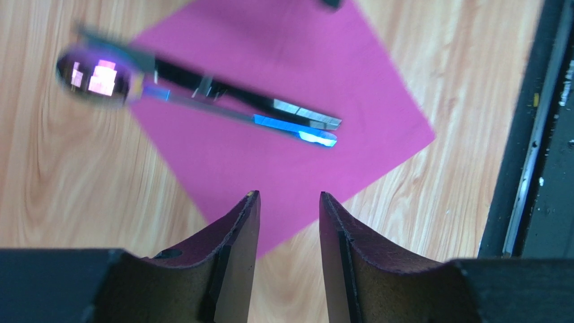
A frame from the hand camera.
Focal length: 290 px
1. Seen from the camera, would moving leftward make the gripper's sideways miss of the utensils located at (223, 111) worse?
no
2. Which would survive longer if the image were gradually cropped from the left: the black rail located at (532, 134) or the utensils located at (223, 111)?
the black rail
3. Would swinging the camera right bring the black rail located at (532, 134) closer to the middle of the image?
yes
4. Which side edge of the image is the spoon bowl located at (94, 76) not close to, right or left?
right
5. Swinging the camera to the left, is the spoon bowl located at (94, 76) lost from view earlier or later than the middle of the current shot?
later
